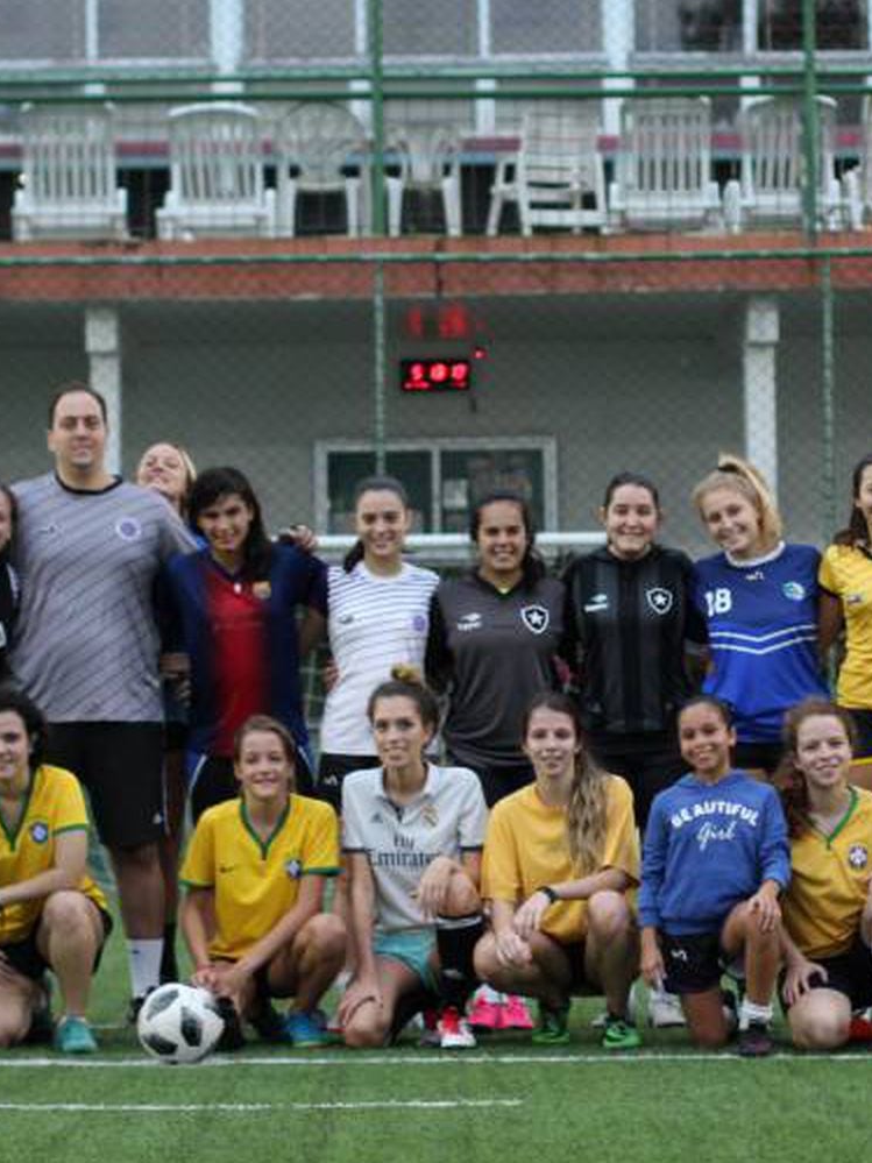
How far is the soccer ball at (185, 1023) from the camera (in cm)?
713.7
